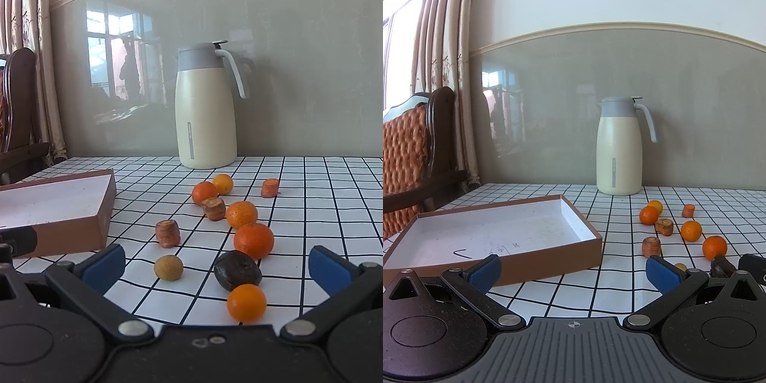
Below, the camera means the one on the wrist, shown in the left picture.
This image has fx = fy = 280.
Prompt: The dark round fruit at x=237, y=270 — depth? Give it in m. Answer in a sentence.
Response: The distance from the camera to the dark round fruit at x=237, y=270 is 0.239m.

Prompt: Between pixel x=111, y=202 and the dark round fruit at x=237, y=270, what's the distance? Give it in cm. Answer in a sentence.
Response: Measured point to point, pixel x=111, y=202 and the dark round fruit at x=237, y=270 are 28.9cm apart.

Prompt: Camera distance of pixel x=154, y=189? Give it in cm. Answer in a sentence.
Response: The depth of pixel x=154, y=189 is 53.7cm.

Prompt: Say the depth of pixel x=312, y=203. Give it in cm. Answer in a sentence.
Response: Seen from the camera, pixel x=312, y=203 lies at a depth of 40.1cm.

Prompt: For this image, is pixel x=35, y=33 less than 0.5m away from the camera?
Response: No

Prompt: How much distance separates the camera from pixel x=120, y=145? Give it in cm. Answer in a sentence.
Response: The distance between the lens and pixel x=120, y=145 is 84.5cm.

